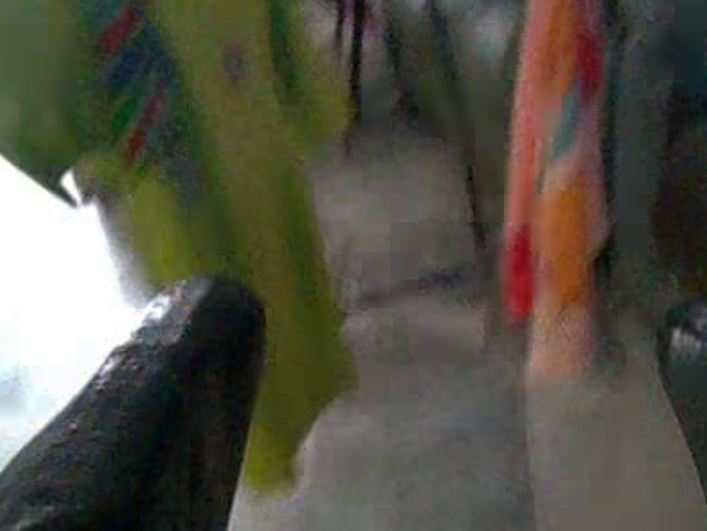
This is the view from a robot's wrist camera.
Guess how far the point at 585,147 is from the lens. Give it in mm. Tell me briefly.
663 millimetres from the camera.
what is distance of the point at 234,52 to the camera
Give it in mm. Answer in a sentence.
It's 631 millimetres away.
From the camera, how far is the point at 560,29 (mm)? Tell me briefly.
Depth: 618 millimetres.
